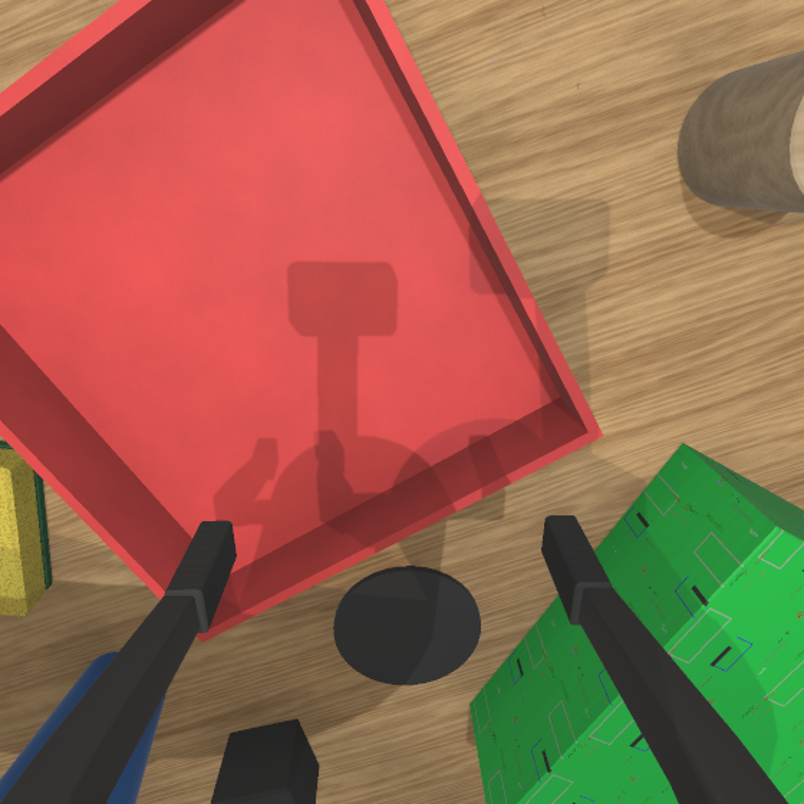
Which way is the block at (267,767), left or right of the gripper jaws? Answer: left
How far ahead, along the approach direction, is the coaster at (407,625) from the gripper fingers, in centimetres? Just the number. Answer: 12
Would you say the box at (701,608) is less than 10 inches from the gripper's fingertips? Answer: Yes
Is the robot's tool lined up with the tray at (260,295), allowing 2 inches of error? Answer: No
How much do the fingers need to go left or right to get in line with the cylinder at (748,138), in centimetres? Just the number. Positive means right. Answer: 12
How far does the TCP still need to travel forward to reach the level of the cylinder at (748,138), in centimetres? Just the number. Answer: 8
